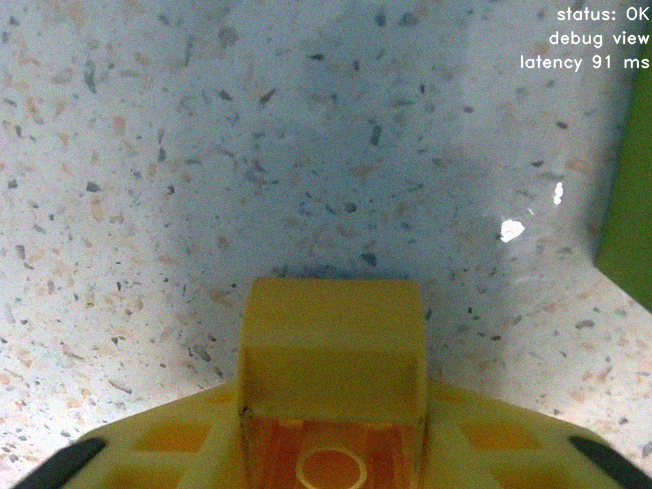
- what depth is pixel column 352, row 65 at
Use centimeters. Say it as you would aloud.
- Seven centimetres
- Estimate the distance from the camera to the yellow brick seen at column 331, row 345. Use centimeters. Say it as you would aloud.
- Seven centimetres
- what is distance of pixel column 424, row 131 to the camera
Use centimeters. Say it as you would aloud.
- Seven centimetres
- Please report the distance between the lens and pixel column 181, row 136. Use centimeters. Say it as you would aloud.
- Seven centimetres
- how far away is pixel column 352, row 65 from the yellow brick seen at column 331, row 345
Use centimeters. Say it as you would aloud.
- Five centimetres
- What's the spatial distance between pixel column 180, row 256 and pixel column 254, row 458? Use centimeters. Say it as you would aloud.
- Four centimetres
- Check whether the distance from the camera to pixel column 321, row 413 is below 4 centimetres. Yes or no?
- No
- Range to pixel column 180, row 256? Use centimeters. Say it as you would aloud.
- Eight centimetres
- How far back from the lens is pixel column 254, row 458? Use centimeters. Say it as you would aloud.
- Eight centimetres
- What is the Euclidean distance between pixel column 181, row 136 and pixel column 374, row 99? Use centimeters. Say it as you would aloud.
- Four centimetres
